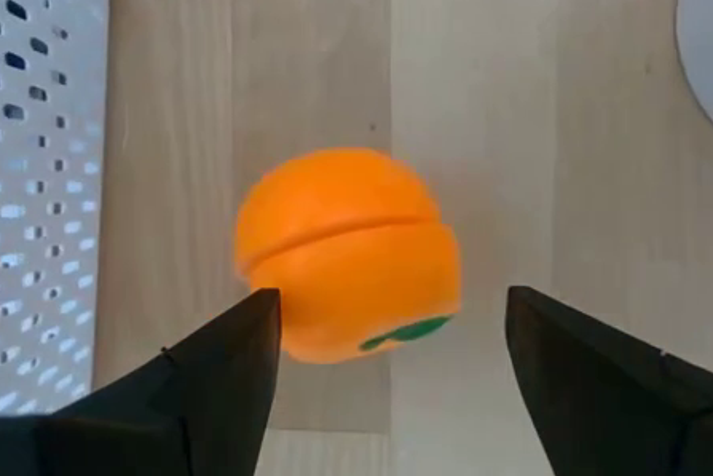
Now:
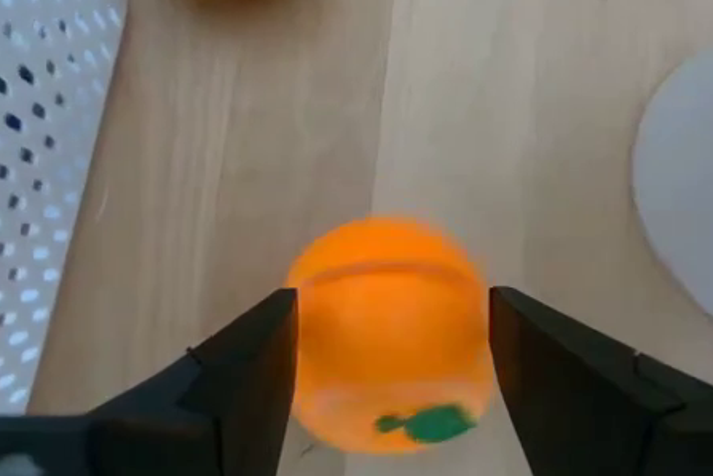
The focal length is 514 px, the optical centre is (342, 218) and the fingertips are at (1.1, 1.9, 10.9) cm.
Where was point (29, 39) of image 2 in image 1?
out of view
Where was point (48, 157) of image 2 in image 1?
[61, 91]
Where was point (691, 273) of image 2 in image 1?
out of view
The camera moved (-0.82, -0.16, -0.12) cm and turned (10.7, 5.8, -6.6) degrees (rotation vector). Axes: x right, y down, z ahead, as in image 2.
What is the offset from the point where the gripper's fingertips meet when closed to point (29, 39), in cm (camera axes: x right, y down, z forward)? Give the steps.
Same point in image 1: out of view, so can't triangulate
Estimated depth ≈ 10.9 cm
Right of the camera = (x - centre x) * depth / focal length = (29 - 342) * 10.9 / 514 = -6.6 cm
Down from the camera = (y - centre y) * depth / focal length = (39 - 218) * 10.9 / 514 = -3.8 cm
Offset = (right, down, depth) - fingertips = (-6.6, -3.8, 10.9) - (1.1, 1.9, 10.9) = (-7.7, -5.7, 0.0) cm
Between the fingers? no
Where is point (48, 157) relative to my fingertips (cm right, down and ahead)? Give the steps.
Same point in image 1: (61, 91)
Lens distortion: small
Without the rotation = (61, 91) rotated by (-10.7, -5.8, 6.6) degrees = (13, 150)
Disparity in x = 13 - 48 = -35 px
Pixels from centre = 13 - 342 = -329 px
Depth = (focal length * move right - pixels from centre * move ahead) / disparity = (514 * (-0.82) - (-329) * (-0.12)) / (-35) = (-421.48 - 39.48) / (-35) = -460.96 / (-35) = 13.2 cm
Right of the camera = (x - centre x) * depth / focal length = (48 - 342) * 13.2 / 514 = -7.6 cm
Down from the camera = (y - centre y) * depth / focal length = (157 - 218) * 13.2 / 514 = -1.6 cm
Offset = (right, down, depth) - fingertips = (-7.6, -1.6, 13.2) - (1.1, 1.9, 10.9) = (-8.7, -3.5, 2.3) cm
Between the fingers? no
